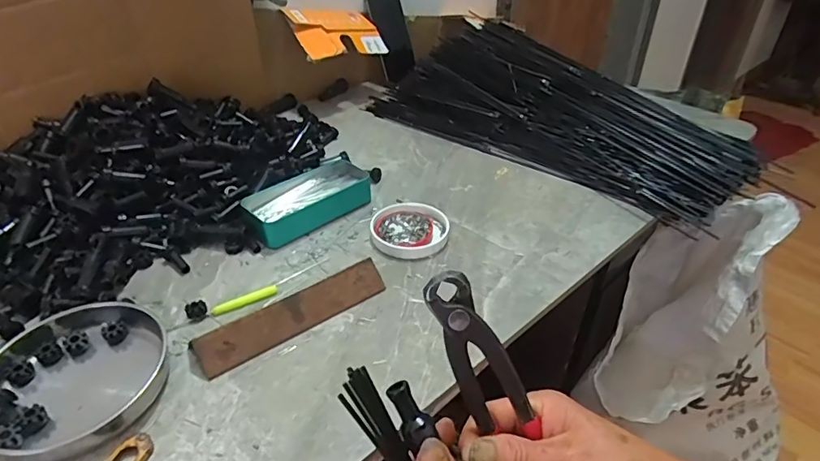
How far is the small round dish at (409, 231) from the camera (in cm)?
57.8
